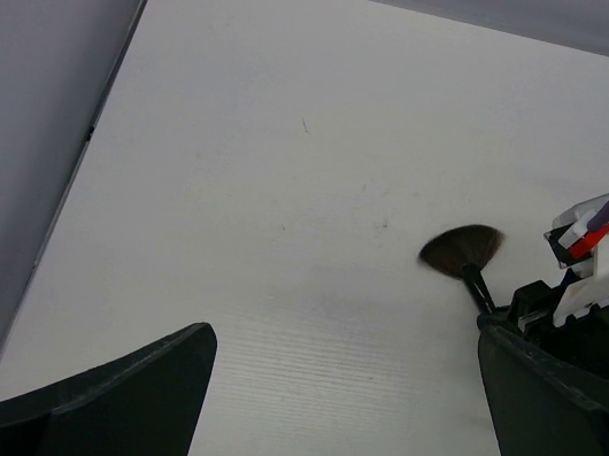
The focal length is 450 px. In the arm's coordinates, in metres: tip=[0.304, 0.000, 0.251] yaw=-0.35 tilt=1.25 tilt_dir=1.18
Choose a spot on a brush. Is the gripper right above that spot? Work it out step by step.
Brush: at (457, 253)
Going straight down, the gripper lands at: (315, 405)
Offset right in the picture ~ 0.125 m
Offset up in the picture ~ 0.139 m
Picture right, in the arm's axes = (cos(yaw), sin(yaw)) = (cos(-0.35), sin(-0.35)) = (0.939, -0.343)
Picture up, in the arm's axes = (-sin(yaw), cos(yaw)) = (0.343, 0.939)
Move = offset right * picture right + offset up * picture up = 0.125 * (0.939, -0.343) + 0.139 * (0.343, 0.939) = (0.165, 0.088) m
Target = tip + move = (0.304, 0.000) + (0.165, 0.088) = (0.469, 0.088) m
Length of the move = sqrt(0.165**2 + 0.088**2) = 0.187 m
Lined up (within 0.02 m)? 0.187 >= 0.02, so no
